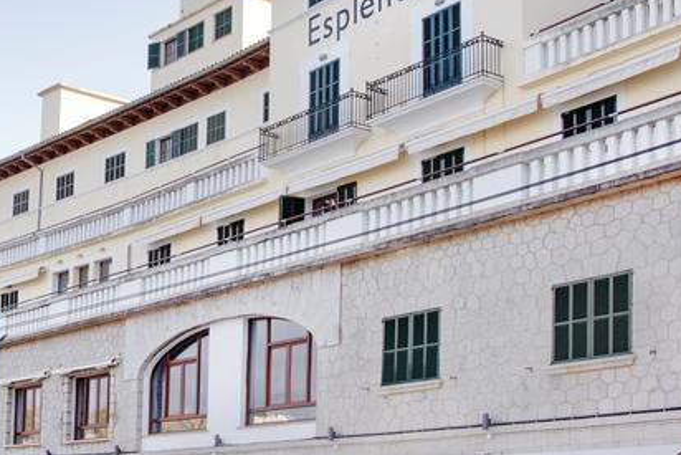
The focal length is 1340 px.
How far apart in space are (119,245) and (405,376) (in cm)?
1643

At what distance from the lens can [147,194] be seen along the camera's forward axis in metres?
35.6

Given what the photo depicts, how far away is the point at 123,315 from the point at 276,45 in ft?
23.6

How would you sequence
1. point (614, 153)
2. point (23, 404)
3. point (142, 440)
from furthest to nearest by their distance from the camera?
point (23, 404), point (142, 440), point (614, 153)

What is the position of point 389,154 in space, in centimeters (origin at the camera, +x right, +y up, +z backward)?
(96, 149, -2789)

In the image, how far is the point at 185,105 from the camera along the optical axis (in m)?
37.7

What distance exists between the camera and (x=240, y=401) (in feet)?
85.0

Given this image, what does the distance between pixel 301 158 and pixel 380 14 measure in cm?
364

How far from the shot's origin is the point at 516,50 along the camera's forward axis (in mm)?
25536

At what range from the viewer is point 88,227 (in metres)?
37.9

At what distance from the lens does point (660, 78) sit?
933 inches

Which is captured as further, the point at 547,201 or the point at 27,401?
the point at 27,401

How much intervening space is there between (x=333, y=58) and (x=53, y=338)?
32.1 ft

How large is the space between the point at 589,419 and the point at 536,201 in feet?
11.0

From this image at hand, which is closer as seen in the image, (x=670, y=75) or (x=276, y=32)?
(x=670, y=75)

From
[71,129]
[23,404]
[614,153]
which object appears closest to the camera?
[614,153]

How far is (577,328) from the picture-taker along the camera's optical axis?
1948 cm

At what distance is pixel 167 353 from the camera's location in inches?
1126

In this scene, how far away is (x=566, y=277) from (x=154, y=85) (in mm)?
24877

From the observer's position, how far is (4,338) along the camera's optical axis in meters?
34.0

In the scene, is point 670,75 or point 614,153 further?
point 670,75

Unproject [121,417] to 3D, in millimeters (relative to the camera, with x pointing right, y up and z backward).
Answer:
(-4831, -4215, -29181)

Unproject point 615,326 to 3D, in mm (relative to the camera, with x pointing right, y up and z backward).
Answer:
(3702, -1363, -18973)
